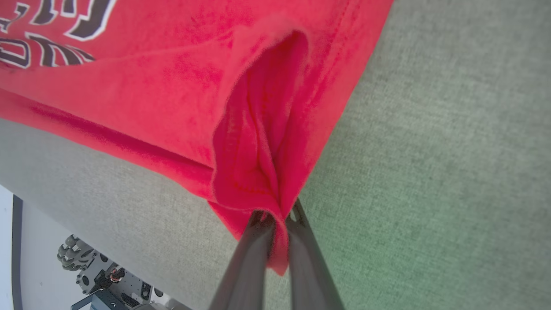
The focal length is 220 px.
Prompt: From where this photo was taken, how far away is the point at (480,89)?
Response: It's about 8.6 centimeters away.

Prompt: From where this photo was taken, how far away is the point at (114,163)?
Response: It's about 14.8 centimeters away.

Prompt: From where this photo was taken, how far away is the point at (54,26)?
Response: It's about 13.1 centimeters away.

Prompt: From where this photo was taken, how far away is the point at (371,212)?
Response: It's about 10.3 centimeters away.

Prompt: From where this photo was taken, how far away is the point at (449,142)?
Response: It's about 9.1 centimeters away.

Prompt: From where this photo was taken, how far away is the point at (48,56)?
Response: It's about 13.8 centimeters away.

